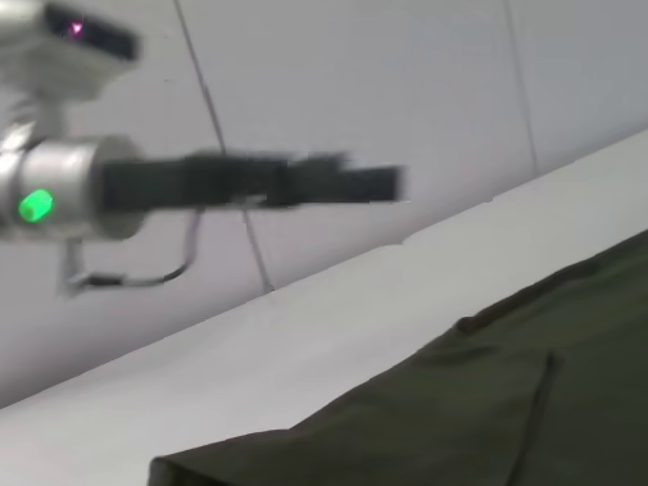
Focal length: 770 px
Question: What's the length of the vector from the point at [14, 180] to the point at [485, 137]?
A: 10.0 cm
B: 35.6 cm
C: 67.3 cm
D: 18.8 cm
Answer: C

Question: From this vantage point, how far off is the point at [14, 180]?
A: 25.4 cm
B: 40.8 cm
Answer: B

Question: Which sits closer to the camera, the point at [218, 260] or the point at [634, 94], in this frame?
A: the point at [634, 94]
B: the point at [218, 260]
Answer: B

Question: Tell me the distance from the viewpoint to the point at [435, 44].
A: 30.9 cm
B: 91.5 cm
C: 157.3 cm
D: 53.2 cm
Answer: B

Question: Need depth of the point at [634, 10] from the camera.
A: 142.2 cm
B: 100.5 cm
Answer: B

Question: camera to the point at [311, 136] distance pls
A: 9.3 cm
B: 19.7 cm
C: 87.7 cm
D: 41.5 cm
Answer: C

